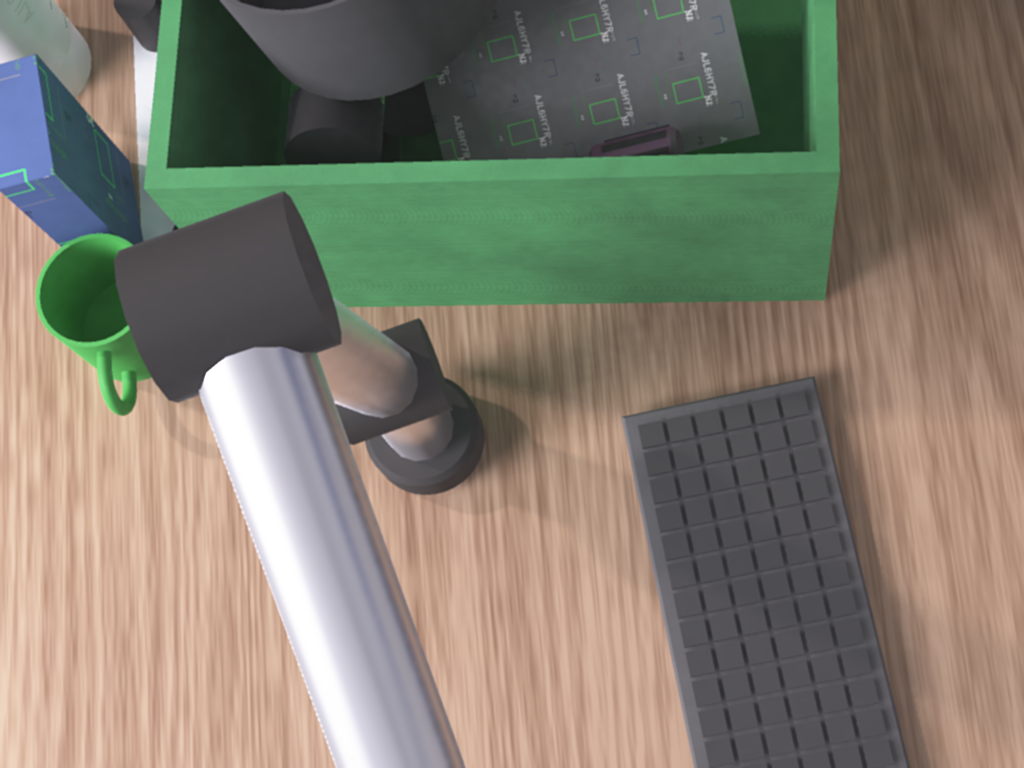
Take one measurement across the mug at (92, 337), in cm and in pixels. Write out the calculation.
Physical size ≈ 10.8 cm
Edge pixels: (78, 237), (101, 392)
Size in the image = √((101 − 78)² + (392 − 237)²) = 157 px
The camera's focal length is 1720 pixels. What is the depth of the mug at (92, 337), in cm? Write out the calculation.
Distance from the camera = focal length × physical size / size in the image = 1720 × 10.8 / 157 = 118.3 cm
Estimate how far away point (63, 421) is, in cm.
121.2
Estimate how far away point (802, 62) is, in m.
1.204
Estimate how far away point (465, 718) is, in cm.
111.6
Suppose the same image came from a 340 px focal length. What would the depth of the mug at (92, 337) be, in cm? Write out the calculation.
Distance from the camera = focal length × physical size / size in the image = 340 × 10.8 / 157 = 23.4 cm
